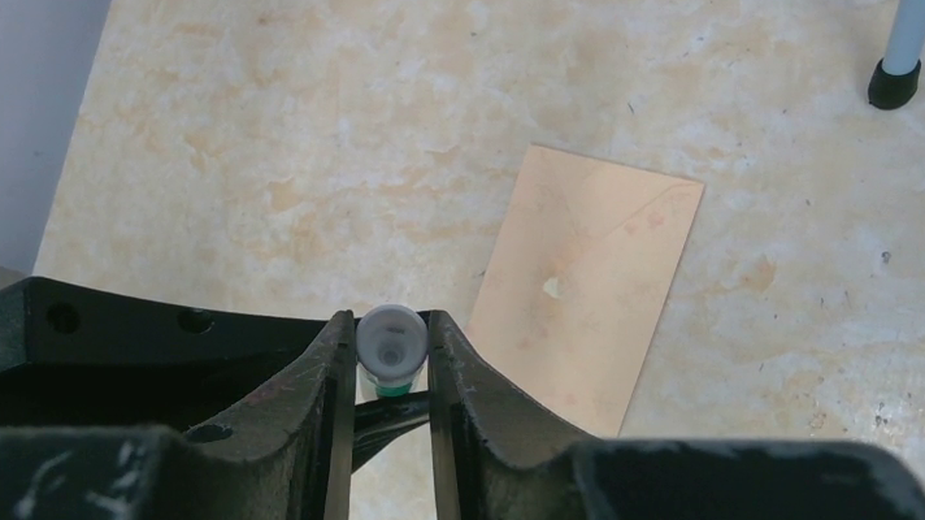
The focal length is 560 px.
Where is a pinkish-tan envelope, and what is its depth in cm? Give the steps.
Position in the image: (598, 220)
Edges: (492, 255), (659, 313)
Size in pixels = √((659 − 492)² + (313 − 255)²) = 177 px
True size ≈ 11.0 cm
Depth = focal length × true size / size in pixels = 560 × 11.0 / 177 = 34.8 cm
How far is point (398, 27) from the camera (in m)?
0.45
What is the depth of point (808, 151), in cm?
31.0
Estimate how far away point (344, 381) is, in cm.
10.4
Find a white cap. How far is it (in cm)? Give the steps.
Position in the image: (391, 332)
Edges: (391, 304), (391, 386)
Size in pixels = 386 − 304 = 82 px
True size ≈ 2.1 cm
Depth = focal length × true size / size in pixels = 560 × 2.1 / 82 = 14.3 cm
